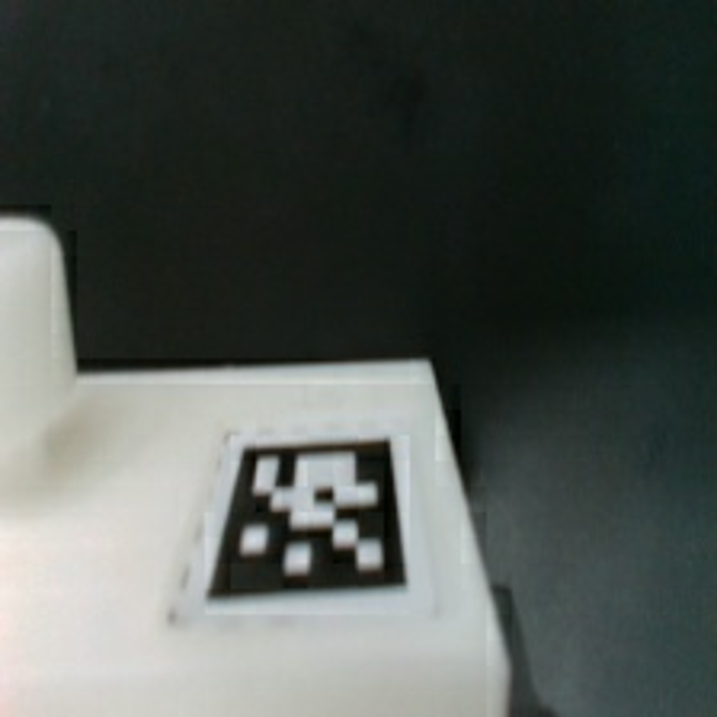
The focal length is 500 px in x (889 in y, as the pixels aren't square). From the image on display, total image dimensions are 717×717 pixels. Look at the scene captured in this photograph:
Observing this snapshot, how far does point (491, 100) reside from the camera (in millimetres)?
78

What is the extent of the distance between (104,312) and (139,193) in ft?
0.042

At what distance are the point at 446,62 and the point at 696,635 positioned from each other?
0.078 metres

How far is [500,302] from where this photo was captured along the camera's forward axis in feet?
0.276

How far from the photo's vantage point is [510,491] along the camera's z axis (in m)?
0.090

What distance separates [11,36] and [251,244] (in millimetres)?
39

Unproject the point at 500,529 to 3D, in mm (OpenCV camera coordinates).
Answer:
(25, 18, 92)

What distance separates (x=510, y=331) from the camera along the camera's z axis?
85 millimetres

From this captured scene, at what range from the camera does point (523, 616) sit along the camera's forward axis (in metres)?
0.095

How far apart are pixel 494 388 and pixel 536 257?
0.046 ft

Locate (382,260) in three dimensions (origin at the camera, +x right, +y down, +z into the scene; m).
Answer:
(0.003, -0.008, 0.082)

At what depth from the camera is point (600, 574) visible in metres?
0.094

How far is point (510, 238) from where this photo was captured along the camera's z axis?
8.2cm

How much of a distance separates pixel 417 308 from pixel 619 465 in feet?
0.131

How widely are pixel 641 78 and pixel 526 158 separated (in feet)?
0.061

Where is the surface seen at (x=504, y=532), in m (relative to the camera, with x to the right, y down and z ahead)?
(0.025, 0.018, 0.092)

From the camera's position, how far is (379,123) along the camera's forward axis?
0.257ft

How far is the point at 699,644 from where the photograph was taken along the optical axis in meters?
0.098
